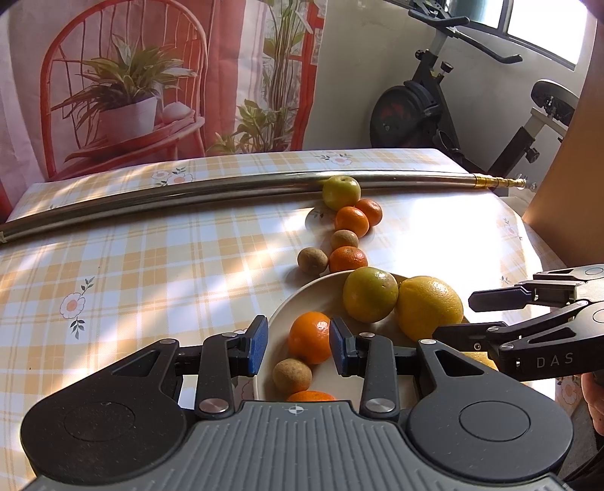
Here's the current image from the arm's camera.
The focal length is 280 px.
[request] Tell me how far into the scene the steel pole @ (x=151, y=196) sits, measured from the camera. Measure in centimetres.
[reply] 29.9 centimeters
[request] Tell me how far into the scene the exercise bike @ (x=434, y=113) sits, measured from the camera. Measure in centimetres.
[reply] 97.7 centimeters
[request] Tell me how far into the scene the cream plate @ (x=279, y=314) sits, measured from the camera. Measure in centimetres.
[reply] 20.7 centimeters
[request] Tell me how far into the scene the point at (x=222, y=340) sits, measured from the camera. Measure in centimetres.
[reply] 9.8 centimeters
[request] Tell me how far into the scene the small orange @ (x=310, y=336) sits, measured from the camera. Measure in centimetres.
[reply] 18.9 centimeters
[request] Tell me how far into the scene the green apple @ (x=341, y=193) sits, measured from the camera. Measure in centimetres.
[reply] 33.1 centimeters
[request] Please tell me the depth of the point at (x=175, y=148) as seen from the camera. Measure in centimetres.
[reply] 63.1 centimeters
